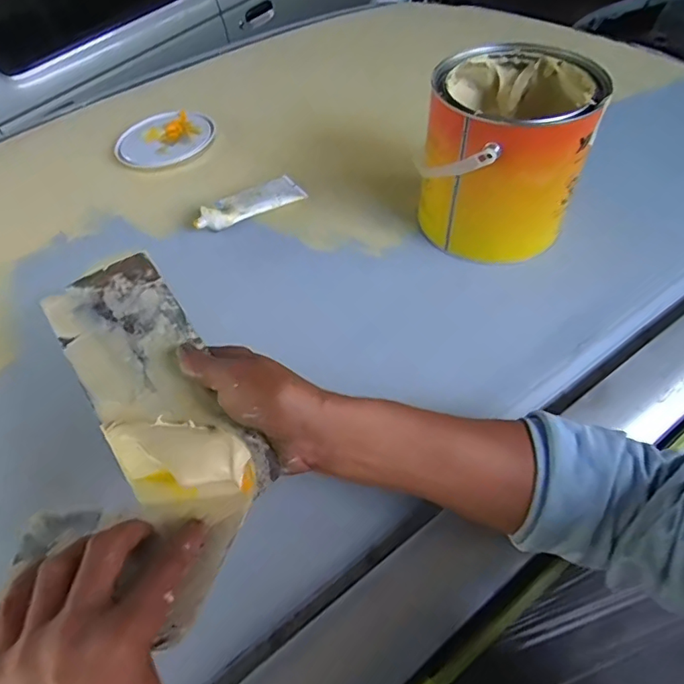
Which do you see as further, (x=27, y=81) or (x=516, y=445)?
(x=27, y=81)

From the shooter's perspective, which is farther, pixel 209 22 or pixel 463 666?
pixel 209 22

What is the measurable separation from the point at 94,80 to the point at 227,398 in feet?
6.234

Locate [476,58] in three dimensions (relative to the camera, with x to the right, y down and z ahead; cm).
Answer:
(13.8, -29.2, 52.8)

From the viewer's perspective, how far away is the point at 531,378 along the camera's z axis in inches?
20.15

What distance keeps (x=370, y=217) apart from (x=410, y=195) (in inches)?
2.31

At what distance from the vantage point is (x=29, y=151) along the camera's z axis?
2.727 ft

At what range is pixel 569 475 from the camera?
1.130 feet

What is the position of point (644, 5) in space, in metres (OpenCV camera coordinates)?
(0.989, -1.105, 1.702)

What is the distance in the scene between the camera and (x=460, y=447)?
34.6 centimetres

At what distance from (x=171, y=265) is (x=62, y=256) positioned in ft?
0.457

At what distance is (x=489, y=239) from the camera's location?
56.8cm

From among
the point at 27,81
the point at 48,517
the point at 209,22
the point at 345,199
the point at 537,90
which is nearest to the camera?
the point at 48,517

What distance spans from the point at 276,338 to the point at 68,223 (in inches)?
12.67

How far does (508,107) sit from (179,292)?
425 millimetres

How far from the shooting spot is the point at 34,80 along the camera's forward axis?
1.643m

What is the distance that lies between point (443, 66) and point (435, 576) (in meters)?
0.463

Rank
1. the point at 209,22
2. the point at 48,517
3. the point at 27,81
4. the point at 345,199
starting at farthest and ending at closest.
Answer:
1. the point at 209,22
2. the point at 27,81
3. the point at 345,199
4. the point at 48,517

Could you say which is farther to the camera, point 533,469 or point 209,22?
point 209,22

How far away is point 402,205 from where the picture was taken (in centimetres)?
65.3

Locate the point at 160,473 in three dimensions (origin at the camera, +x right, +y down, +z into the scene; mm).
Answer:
(-114, 82, 321)

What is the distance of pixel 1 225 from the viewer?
0.670m

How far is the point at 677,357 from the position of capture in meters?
0.493
